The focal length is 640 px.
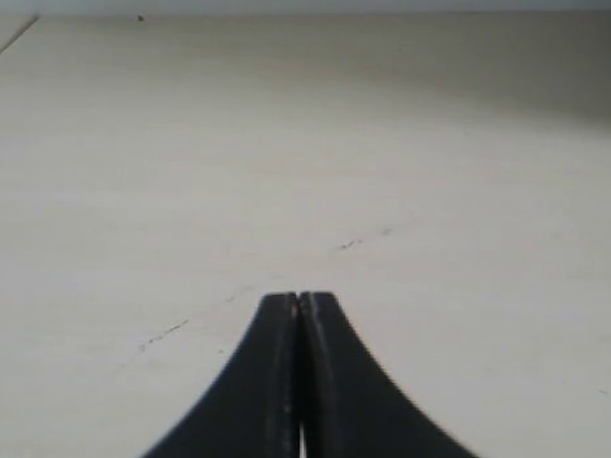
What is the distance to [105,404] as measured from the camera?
1.006ft

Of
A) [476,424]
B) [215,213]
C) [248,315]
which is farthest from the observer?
[215,213]

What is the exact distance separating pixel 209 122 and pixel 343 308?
8.56 inches

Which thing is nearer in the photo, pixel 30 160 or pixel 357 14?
pixel 30 160

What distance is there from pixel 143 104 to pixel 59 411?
11.25 inches

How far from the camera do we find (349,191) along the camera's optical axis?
42.2 centimetres

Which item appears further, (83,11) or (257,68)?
(83,11)

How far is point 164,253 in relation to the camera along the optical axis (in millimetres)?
383

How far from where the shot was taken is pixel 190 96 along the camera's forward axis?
1.727ft

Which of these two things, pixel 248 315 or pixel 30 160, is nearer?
pixel 248 315

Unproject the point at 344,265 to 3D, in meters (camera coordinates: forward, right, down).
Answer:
(0.369, 0.022, 0.021)

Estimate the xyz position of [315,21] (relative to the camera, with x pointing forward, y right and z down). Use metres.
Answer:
(0.637, 0.011, -0.212)

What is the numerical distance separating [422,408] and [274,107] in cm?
28.6

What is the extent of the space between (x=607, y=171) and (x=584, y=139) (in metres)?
0.040

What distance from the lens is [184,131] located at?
485 mm

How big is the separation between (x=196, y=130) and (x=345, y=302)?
20.8 centimetres

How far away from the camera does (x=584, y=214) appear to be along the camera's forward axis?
39.6 centimetres

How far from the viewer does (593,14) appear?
62.2 centimetres

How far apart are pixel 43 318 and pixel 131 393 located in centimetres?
7.5

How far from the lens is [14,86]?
0.550 metres

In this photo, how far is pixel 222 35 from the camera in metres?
0.617

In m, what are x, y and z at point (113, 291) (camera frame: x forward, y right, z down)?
(0.360, -0.107, 0.034)

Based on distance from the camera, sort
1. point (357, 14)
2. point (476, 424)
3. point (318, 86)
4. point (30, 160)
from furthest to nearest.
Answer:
1. point (357, 14)
2. point (318, 86)
3. point (30, 160)
4. point (476, 424)
